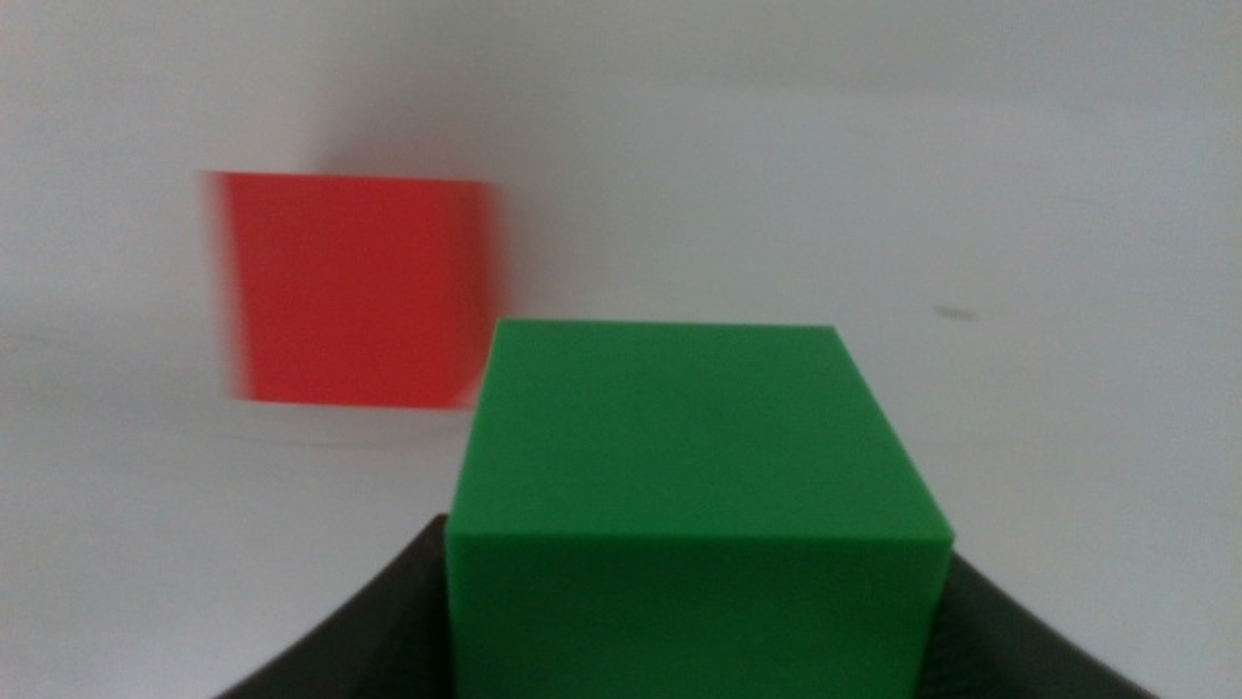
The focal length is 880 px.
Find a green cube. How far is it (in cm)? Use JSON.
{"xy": [701, 534], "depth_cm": 9.0}
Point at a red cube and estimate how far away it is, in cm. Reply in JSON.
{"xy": [356, 251], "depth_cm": 18.7}
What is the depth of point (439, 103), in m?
0.234
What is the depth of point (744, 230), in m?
0.236
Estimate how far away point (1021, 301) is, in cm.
23.5
